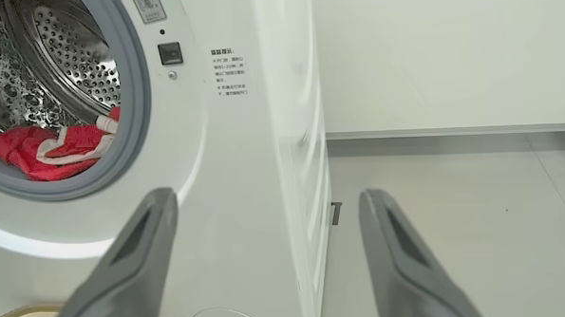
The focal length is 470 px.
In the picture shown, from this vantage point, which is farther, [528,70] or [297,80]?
[528,70]

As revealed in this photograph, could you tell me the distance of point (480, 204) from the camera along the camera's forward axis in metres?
0.860

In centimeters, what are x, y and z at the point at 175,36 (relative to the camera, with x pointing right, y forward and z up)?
(-9.9, 42.8, 11.1)

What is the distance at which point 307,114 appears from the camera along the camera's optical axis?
2.173 feet

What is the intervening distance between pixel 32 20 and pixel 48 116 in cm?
19.6

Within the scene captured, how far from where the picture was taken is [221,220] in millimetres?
493

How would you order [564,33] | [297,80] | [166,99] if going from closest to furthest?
[166,99] < [297,80] < [564,33]

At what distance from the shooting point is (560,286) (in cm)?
65.6

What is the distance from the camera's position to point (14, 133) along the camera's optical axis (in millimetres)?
578

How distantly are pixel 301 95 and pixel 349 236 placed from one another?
1.056 ft

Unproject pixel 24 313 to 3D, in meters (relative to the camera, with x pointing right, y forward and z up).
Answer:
(-0.341, 0.573, -0.204)

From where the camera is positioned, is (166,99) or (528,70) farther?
(528,70)

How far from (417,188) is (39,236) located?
2.258 ft

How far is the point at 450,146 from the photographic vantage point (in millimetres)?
1066

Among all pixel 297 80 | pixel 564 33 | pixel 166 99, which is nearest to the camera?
pixel 166 99

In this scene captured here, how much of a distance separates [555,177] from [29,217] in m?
0.893

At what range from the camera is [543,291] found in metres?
0.651

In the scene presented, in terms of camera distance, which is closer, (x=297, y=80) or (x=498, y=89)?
(x=297, y=80)

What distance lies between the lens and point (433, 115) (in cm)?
98.1

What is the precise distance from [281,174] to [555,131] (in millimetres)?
746

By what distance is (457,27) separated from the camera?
2.977 ft

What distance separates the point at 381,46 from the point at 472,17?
16.7 cm

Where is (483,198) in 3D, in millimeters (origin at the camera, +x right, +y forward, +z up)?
(365, 874, -74)
